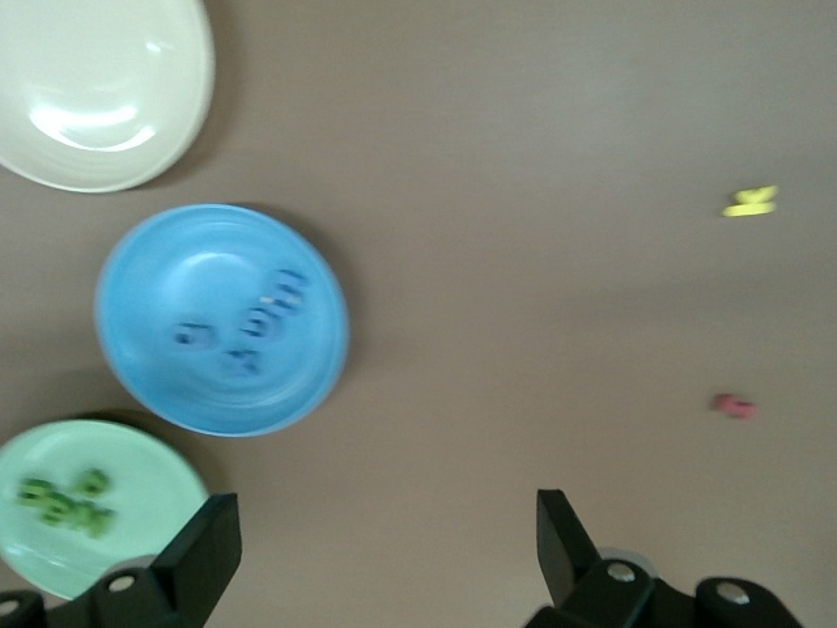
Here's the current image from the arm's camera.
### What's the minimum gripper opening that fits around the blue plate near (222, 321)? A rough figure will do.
about 20 cm

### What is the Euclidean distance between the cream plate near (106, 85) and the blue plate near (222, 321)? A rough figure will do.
about 20 cm

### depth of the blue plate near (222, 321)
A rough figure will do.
about 43 cm

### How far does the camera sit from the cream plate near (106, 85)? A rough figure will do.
about 38 cm

